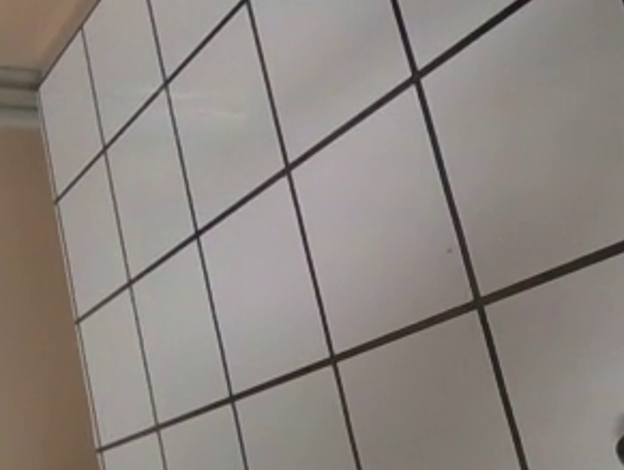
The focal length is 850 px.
the spot at (290, 110) to the spot at (164, 363) dist (cm)	20.6
the spot at (3, 380) z-depth (cm)	68.3
est. distance the spot at (136, 43) to the spot at (372, 426) (cm)	31.5
the spot at (3, 380) distance from the spot at (41, 310) (cm)	6.8
the spot at (164, 363) range from camera (cm)	55.3
the spot at (419, 361) distance from viewpoint (cm)	36.5
camera depth of the spot at (136, 43) (cm)	57.1
